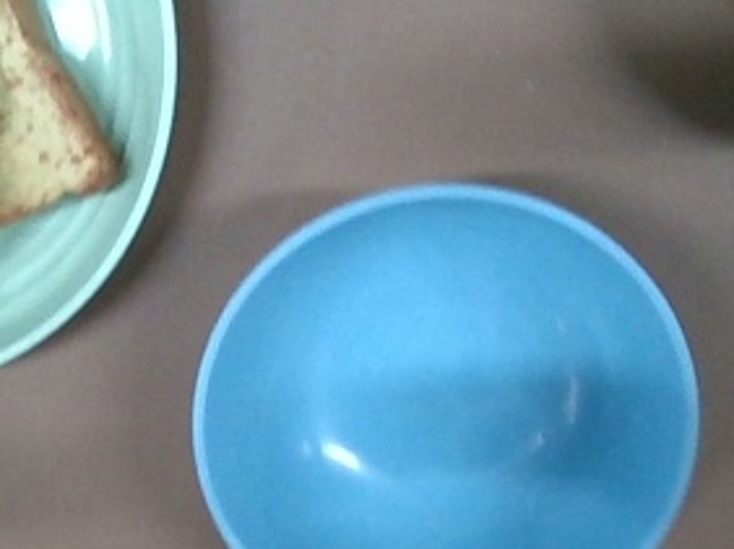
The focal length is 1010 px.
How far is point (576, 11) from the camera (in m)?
0.287
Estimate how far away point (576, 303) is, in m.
0.288
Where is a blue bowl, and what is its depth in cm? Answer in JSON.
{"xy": [446, 388], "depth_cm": 31.6}
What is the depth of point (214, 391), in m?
0.275
